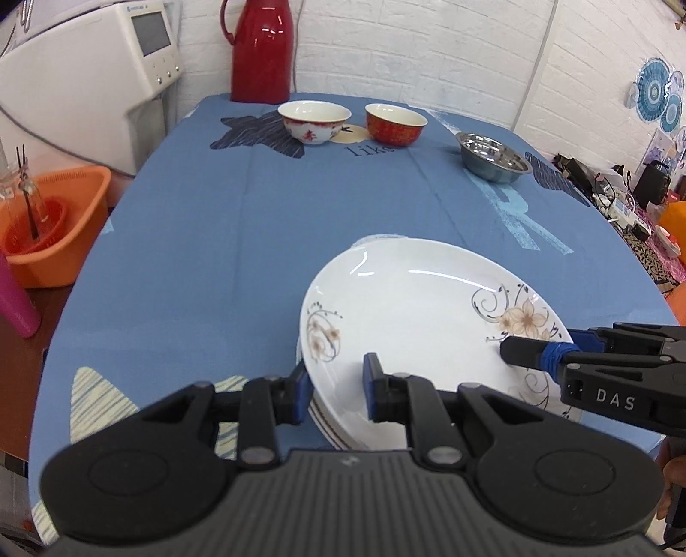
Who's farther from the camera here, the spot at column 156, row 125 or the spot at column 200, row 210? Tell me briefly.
The spot at column 156, row 125 lies farther out.

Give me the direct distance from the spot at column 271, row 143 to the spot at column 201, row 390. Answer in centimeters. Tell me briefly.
The distance is about 45.5 centimeters.

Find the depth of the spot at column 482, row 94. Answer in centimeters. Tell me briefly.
75.6 centimeters.

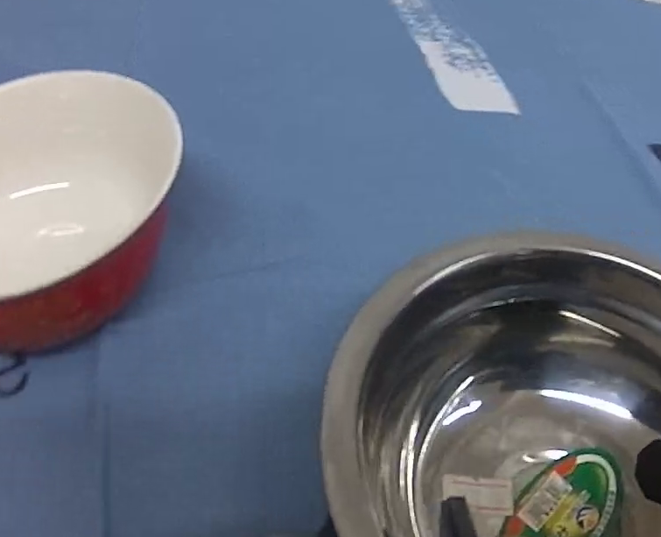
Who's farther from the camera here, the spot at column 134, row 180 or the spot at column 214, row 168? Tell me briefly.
The spot at column 214, row 168 lies farther out.

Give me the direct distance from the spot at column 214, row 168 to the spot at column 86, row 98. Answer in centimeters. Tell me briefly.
The distance is about 7.0 centimeters.

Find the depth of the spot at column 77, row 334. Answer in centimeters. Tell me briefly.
20.2 centimeters.

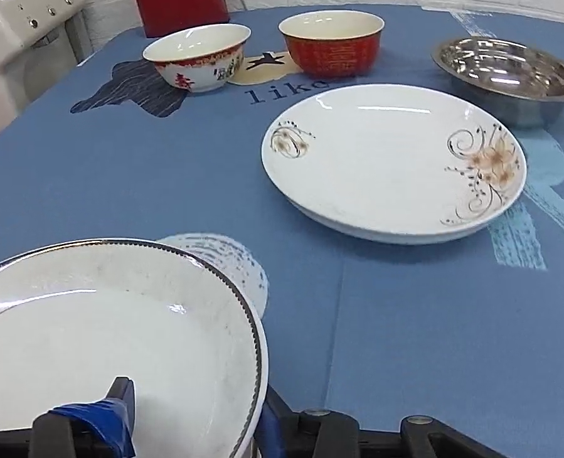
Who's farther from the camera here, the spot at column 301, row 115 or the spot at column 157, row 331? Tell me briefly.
The spot at column 301, row 115 lies farther out.

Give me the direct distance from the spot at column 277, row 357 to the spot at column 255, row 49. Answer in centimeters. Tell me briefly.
The distance is about 45.7 centimeters.

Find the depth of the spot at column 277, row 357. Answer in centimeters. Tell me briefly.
22.9 centimeters.

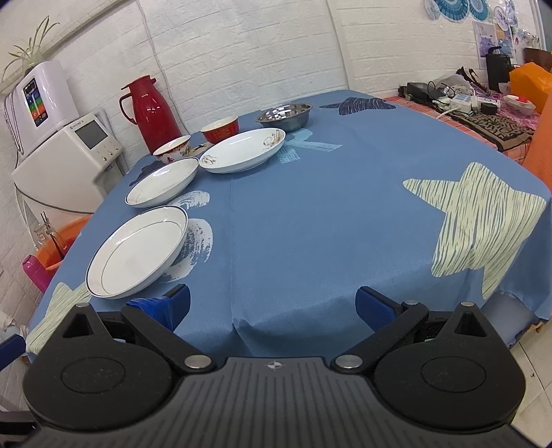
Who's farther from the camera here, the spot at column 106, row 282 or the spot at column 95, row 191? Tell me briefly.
The spot at column 95, row 191 lies farther out.

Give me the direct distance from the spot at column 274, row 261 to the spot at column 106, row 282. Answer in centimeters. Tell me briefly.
The distance is about 24.3 centimeters.

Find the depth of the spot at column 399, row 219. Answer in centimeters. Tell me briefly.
26.1 centimeters.

